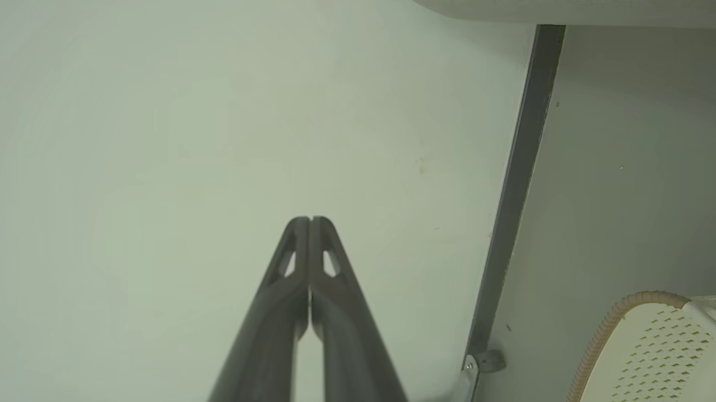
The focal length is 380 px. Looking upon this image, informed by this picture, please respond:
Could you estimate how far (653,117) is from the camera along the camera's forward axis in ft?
1.625

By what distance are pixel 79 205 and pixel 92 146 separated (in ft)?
0.318

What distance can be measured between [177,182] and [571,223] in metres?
0.625

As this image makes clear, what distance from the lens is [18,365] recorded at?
0.612 metres

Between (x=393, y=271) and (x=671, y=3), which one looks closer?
(x=671, y=3)

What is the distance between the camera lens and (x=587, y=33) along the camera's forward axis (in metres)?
0.571

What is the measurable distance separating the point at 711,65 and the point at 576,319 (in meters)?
0.404

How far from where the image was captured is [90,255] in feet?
1.848

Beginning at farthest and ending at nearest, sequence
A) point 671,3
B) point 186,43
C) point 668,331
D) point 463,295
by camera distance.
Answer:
point 463,295, point 186,43, point 668,331, point 671,3

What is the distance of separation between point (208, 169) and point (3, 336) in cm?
47.5

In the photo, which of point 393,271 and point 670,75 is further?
point 393,271

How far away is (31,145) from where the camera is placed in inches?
18.66

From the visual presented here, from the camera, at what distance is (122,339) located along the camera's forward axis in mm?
647

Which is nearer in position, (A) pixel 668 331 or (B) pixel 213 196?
(A) pixel 668 331

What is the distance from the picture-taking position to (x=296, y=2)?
1.613 ft

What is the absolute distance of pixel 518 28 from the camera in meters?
0.583

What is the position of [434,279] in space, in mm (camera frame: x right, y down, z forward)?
(152, 159, 773)

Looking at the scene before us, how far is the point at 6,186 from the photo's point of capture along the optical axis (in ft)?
1.589

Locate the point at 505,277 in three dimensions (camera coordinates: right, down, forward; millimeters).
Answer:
(306, 160, 809)

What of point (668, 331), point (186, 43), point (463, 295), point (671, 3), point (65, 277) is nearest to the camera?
point (671, 3)

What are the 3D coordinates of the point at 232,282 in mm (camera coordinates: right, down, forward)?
(-226, 145, 657)

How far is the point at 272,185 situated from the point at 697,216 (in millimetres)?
546

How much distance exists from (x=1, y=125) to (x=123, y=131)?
0.495 feet
